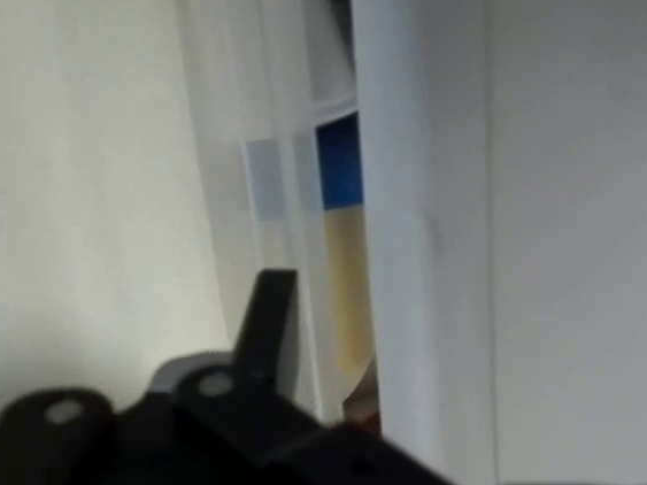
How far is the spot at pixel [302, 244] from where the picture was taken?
Approximately 268 mm
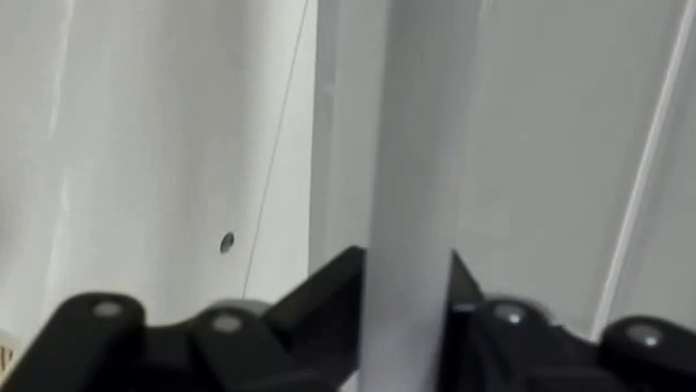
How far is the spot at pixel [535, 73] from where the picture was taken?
Approximately 450 mm
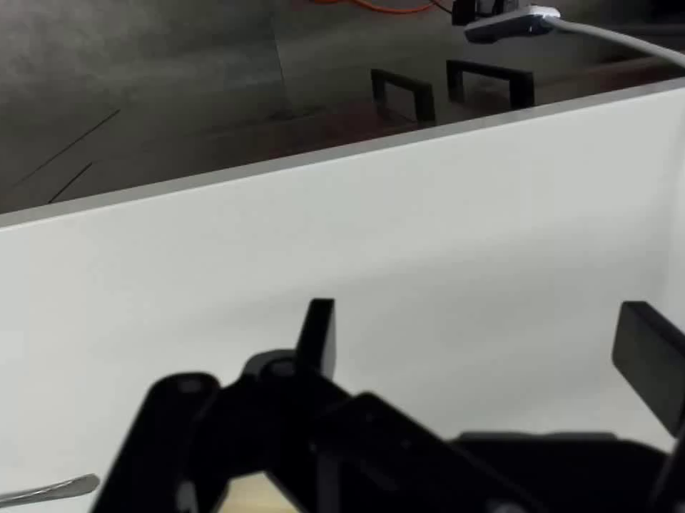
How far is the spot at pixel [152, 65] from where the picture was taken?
Approximately 1298 mm
